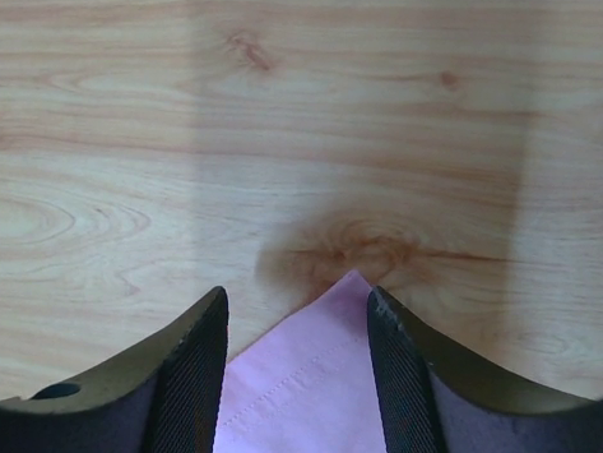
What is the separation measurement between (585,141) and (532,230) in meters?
0.027

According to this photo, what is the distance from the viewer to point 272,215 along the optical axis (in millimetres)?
156

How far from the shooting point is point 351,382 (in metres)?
0.161

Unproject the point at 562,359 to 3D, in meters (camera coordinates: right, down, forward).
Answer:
(0.075, 0.038, 0.141)

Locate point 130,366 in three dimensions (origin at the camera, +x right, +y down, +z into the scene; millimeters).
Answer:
(-30, 25, 86)

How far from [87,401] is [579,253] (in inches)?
4.93

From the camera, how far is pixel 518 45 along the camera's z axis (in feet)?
0.412

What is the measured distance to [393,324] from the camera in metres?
0.111

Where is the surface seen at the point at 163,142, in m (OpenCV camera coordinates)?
(-0.045, -0.027, 0.161)

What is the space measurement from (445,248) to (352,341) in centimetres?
4.2

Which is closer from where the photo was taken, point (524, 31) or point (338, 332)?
point (524, 31)

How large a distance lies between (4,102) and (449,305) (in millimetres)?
167

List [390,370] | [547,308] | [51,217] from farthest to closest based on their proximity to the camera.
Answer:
1. [51,217]
2. [547,308]
3. [390,370]

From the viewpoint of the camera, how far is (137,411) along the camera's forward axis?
6.7 centimetres

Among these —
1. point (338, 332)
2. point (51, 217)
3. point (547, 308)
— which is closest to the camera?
point (547, 308)

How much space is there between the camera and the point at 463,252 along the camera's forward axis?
14.2 centimetres

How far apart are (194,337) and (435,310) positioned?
7.7 cm

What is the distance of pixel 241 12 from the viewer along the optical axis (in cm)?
14.4

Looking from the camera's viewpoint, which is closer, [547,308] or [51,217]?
[547,308]

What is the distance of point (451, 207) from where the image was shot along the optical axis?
0.140m

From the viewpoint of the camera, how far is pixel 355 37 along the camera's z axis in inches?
5.38

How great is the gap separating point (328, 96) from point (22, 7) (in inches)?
4.31

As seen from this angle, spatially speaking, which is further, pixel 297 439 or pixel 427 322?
pixel 297 439
